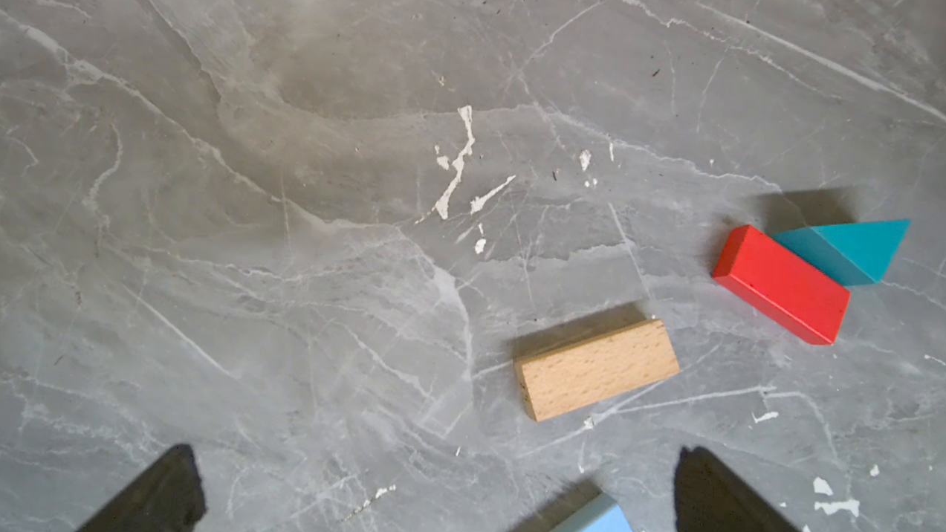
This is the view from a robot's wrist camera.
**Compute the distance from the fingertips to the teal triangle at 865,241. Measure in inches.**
10.3

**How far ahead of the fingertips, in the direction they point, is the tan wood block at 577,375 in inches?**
4.2

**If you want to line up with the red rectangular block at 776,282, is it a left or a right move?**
right

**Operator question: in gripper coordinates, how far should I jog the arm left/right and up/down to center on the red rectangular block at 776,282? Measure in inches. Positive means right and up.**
(6.8, -2.4)

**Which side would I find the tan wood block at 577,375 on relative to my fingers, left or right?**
right

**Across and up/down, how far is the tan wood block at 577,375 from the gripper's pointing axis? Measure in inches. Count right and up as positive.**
(2.7, -3.3)

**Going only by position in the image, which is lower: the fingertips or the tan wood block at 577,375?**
The fingertips

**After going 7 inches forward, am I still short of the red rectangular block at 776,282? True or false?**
False

